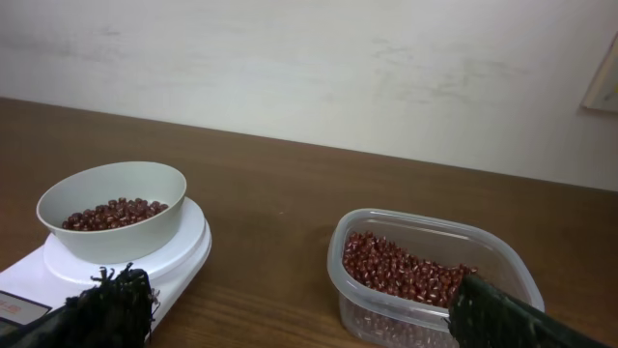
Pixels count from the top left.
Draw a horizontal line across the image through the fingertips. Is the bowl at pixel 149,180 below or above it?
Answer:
In the image, the bowl at pixel 149,180 is above the fingertips.
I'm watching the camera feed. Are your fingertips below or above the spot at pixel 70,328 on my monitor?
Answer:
In the 2D image, the fingertips are above the spot at pixel 70,328.
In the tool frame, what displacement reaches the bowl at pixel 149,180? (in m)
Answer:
Measured from the fingertips in the end effector's frame, the bowl at pixel 149,180 lies 0.17 meters to the left, 0.08 meters down and 0.23 meters forward.
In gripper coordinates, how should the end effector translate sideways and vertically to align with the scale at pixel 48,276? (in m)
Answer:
Move 0.23 meters to the left and 0.12 meters down.
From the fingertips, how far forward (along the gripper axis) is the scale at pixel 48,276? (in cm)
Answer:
Roughly 14 centimeters ahead of the tips.
